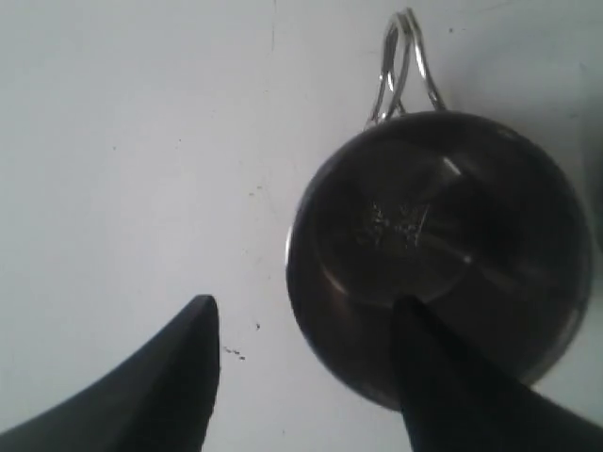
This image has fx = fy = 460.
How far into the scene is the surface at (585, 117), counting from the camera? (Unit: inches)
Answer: 8.0 in.
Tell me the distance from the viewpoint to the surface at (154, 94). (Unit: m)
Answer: 0.212 m.
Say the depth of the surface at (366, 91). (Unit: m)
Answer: 0.208 m.
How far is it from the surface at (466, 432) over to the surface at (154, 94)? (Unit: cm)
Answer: 18.9 cm.
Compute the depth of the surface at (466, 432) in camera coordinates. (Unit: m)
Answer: 0.071 m.
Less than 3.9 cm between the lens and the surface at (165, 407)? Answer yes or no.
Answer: No.
